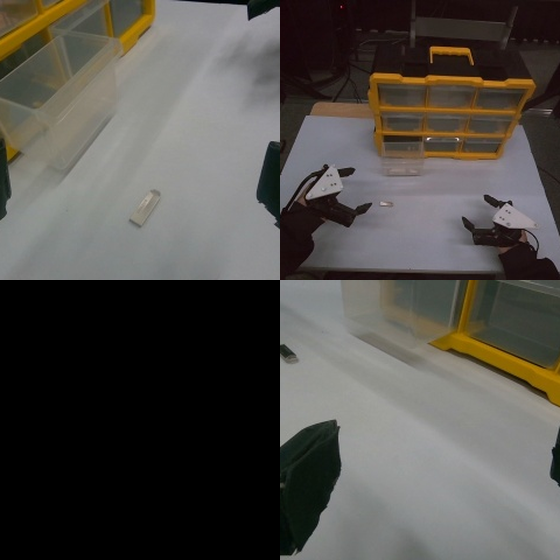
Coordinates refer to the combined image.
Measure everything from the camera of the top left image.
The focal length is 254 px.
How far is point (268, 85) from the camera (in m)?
0.322
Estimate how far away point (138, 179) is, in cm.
25.6
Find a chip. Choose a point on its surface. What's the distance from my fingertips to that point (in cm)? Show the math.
Where the fingertips would meet: pixel (131, 157), depth ≈ 11.4 cm
Chip: pixel (145, 207), depth ≈ 23.3 cm
Ahead = object depth − fingertip depth = 23.3 − 11.4 = 11.9 cm
Right of the fingertips ≈ 2.3 cm
Down from the fingertips ≈ 5.4 cm
Total distance = √(ahead² + right² + down²) = √(11.9² + 2.3² + 5.4²) = 13.3 cm
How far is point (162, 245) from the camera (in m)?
0.209
